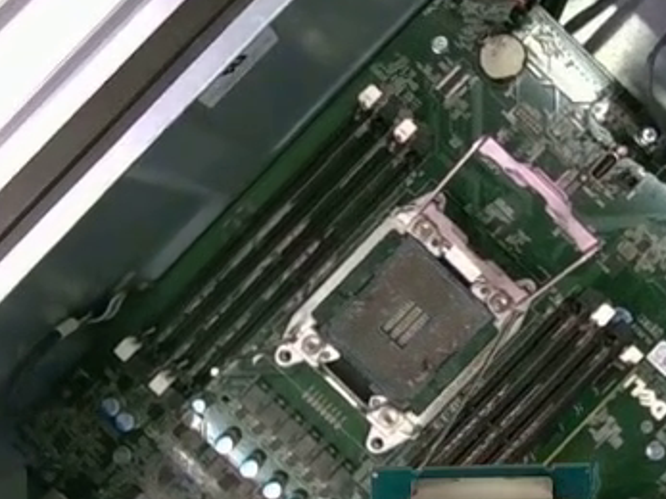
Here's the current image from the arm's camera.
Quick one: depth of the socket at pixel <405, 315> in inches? 13.2
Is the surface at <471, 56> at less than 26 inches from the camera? Yes
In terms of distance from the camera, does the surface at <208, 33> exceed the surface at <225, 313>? No
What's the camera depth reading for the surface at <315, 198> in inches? 13.3
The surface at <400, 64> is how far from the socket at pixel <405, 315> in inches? 4.4
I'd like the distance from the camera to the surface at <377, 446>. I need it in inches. 13.2
